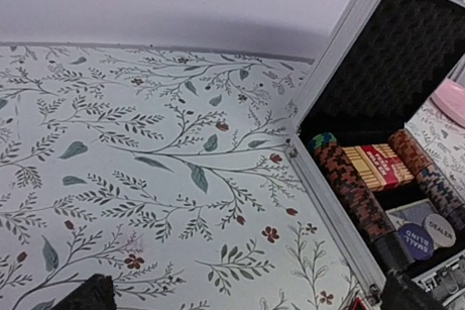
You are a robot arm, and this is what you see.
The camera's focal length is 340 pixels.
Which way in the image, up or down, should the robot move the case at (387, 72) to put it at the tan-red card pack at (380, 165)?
down

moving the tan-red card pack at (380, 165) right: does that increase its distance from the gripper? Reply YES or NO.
YES

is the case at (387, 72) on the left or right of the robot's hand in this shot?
right

